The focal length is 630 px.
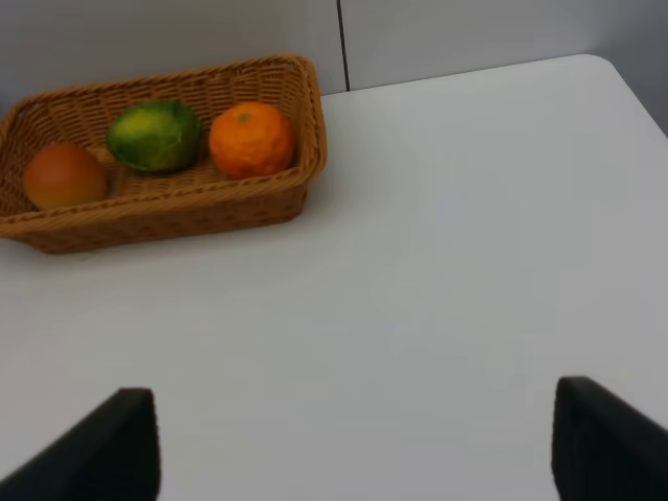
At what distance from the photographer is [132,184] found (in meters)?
0.606

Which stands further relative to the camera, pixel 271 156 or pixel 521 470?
pixel 271 156

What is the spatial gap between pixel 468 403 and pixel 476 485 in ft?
0.180

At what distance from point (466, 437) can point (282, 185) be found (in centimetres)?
22.9

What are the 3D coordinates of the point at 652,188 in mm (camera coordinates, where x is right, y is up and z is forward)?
(266, 55, 529)

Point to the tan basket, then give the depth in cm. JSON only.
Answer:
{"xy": [158, 214], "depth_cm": 51.4}

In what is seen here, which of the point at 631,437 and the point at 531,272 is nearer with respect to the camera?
the point at 631,437

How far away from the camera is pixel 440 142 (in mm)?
611

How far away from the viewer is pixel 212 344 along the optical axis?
1.557 feet

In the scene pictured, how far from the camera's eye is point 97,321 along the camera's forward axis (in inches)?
19.88

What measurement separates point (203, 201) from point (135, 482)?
39.6 centimetres

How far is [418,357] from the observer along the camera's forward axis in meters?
0.443

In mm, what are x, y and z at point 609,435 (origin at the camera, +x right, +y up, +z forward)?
(42, -27, 96)

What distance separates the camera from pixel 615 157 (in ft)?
1.847

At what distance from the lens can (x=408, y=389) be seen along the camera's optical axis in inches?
16.78

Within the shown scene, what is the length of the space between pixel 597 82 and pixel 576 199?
0.183 metres

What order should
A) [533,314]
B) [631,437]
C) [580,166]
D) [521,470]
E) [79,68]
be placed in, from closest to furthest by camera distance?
[631,437] → [521,470] → [533,314] → [580,166] → [79,68]

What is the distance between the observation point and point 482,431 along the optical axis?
39.9 centimetres
